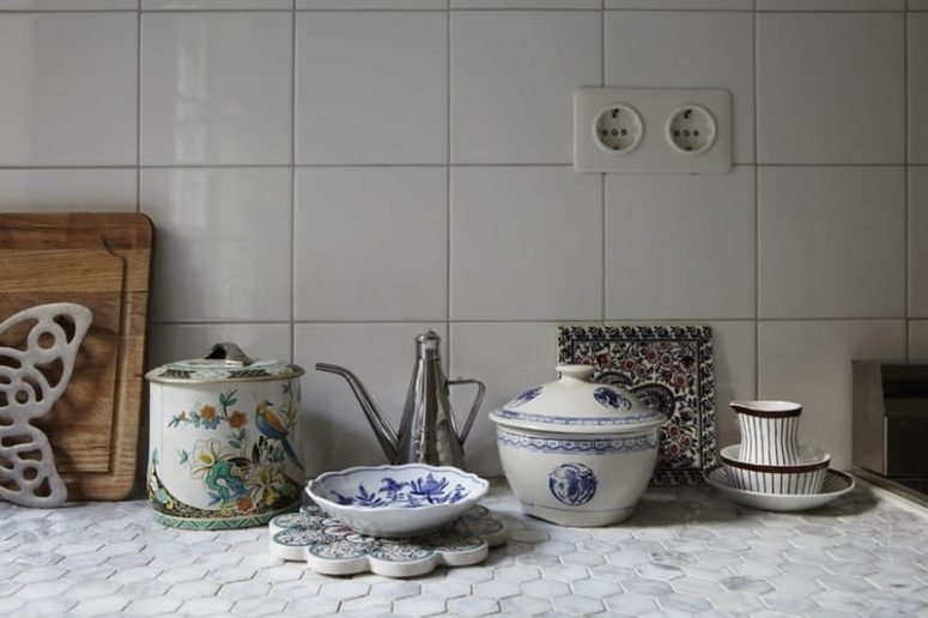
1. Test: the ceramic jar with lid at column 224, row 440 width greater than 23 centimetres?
no
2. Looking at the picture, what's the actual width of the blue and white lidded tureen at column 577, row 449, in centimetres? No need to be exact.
15 centimetres
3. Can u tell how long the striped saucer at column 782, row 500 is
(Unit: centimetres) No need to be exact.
13 centimetres
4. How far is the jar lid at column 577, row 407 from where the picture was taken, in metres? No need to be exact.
0.93 metres
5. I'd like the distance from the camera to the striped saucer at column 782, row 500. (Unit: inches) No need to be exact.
39 inches
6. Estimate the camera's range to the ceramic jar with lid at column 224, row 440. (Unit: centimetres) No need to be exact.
94 centimetres
